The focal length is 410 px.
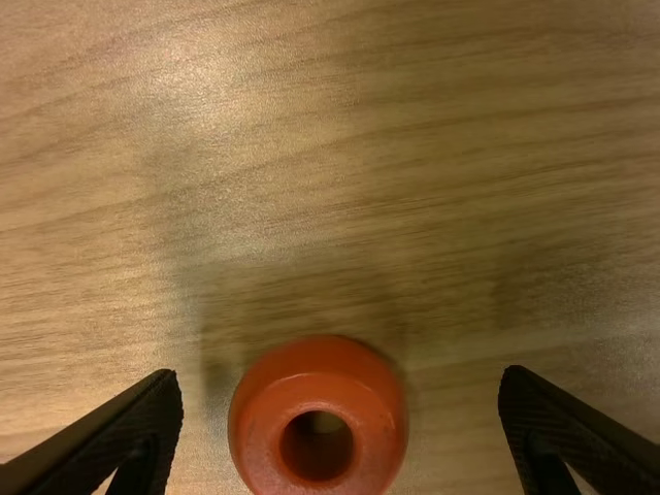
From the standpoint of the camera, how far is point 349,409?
86mm

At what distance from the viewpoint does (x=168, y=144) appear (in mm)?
97

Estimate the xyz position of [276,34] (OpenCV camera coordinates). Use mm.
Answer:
(-13, -49, 93)

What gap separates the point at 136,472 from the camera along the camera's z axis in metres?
0.072

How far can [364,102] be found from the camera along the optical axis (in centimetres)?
9.6

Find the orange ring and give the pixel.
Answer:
(254,422)

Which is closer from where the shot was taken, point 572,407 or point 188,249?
point 572,407

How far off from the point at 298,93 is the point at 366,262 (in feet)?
0.144

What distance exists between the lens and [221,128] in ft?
0.317

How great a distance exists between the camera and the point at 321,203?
99 millimetres

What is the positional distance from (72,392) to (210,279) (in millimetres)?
50

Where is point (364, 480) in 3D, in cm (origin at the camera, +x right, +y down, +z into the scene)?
(0.7, 5.2, 8.8)

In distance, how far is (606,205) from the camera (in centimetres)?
9.9

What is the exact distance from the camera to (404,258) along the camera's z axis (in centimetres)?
10.1

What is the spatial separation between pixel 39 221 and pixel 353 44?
3.49 inches

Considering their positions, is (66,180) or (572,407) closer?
(572,407)

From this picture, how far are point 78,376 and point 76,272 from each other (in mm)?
29
